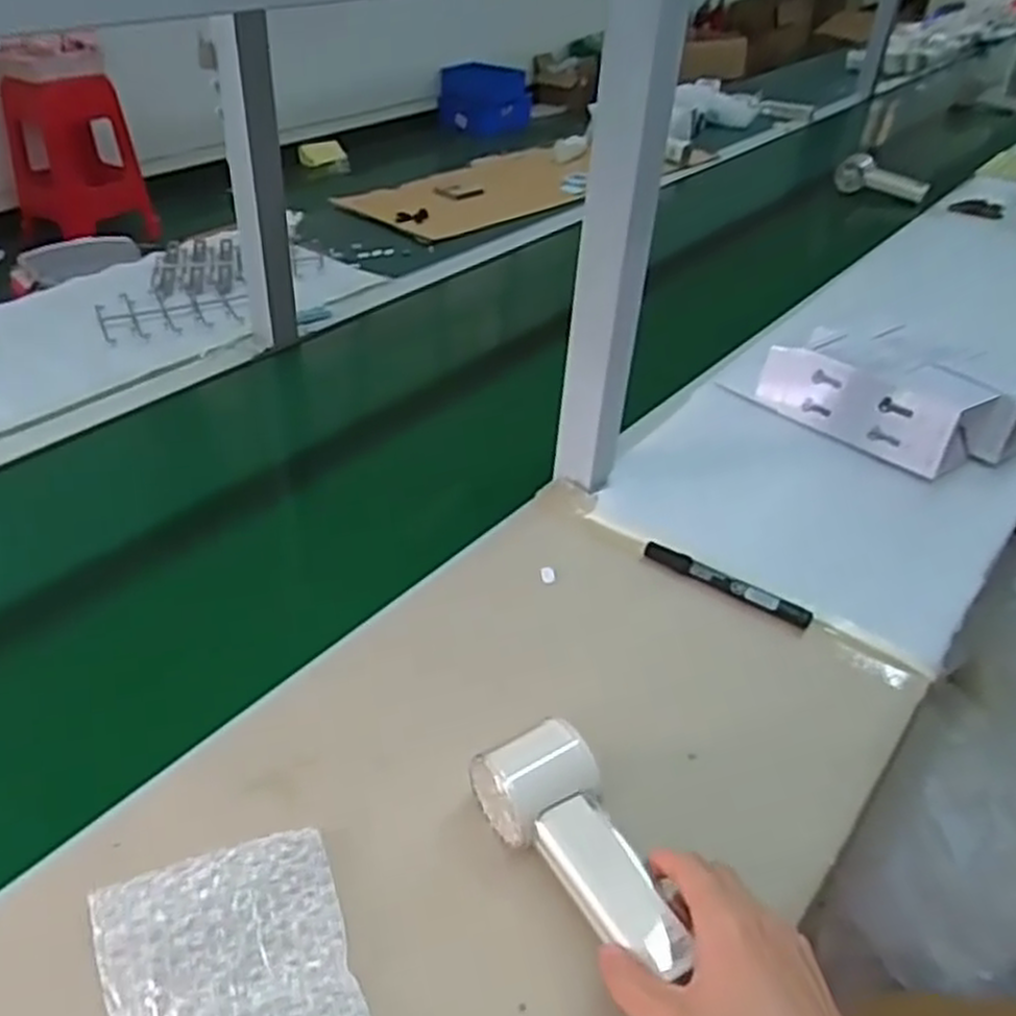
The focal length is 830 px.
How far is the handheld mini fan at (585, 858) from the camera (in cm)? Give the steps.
Endpoints: (525, 731), (675, 982)
Actual span ~ 15.9 cm
Span in the image = sqrt((675 - 525)**2 + (982 - 731)**2) = 292 px
Depth = focal length * actual span / span in the image = 830 * 15.9 / 292 = 45.2 cm
